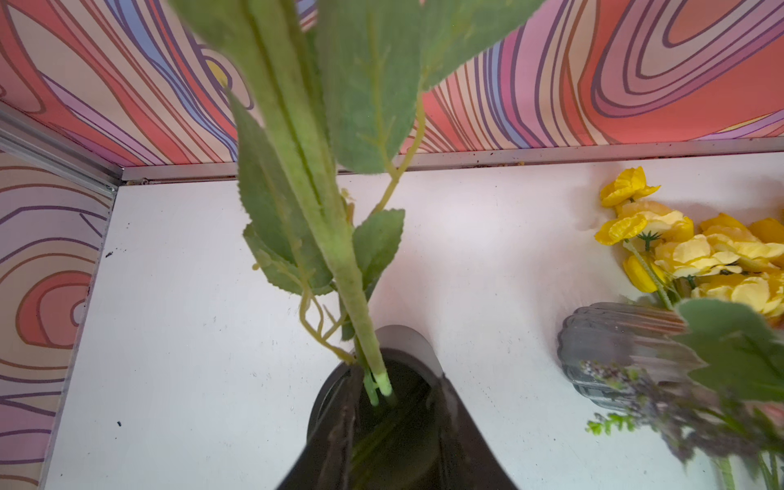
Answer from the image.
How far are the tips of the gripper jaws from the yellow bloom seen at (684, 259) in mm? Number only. 362
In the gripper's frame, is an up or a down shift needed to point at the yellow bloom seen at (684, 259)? down
